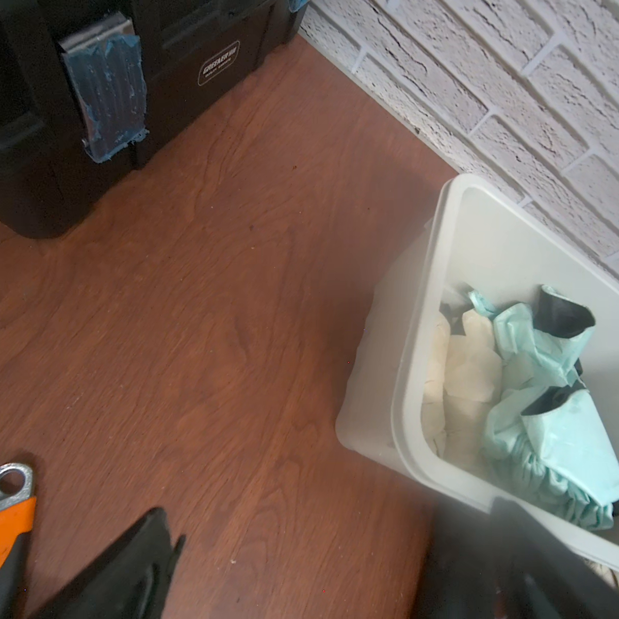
1. Which way should I jog the tool to line it up with the off-white storage box at column 406, row 408, left or right?
Right
2. How far forward is the off-white storage box at column 406, row 408, measured from the fingertips along where the gripper points?
7.9 centimeters
